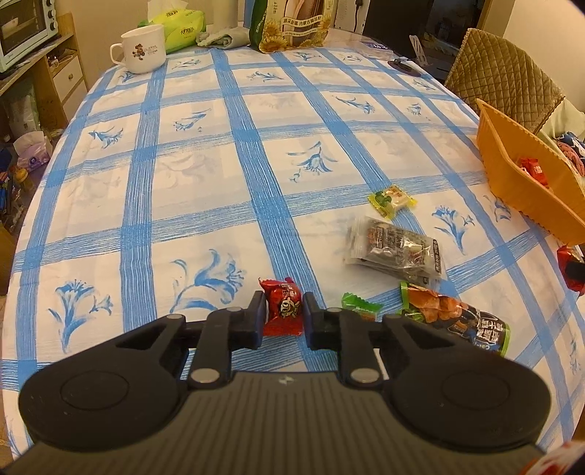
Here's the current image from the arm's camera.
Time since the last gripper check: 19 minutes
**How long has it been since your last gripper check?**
It has been 19 minutes since the last gripper check.

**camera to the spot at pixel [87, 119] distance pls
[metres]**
Approximately 0.301 m

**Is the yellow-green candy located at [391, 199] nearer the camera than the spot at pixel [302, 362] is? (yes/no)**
No

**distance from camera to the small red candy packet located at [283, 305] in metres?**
Approximately 0.143 m

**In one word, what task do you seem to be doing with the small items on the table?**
Picking

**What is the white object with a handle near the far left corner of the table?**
It is a white mug.

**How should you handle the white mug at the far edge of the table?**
Grip it gently and keep it upright so it doesn't fall and break.

